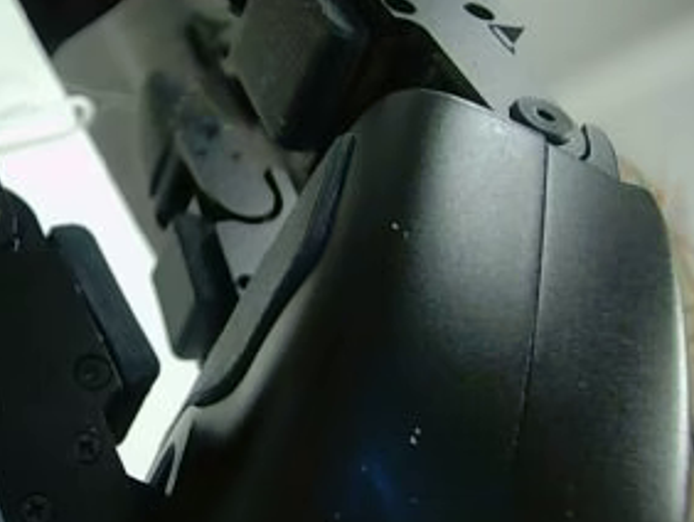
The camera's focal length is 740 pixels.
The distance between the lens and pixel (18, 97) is 48.3 cm.
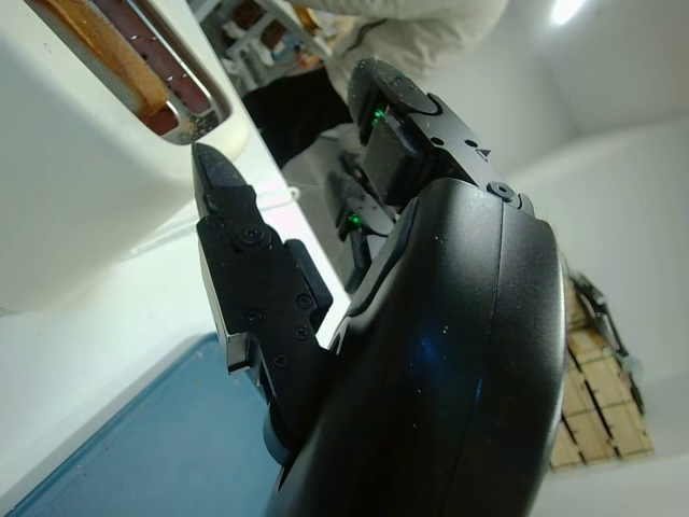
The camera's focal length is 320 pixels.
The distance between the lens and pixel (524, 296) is 6.2 cm.
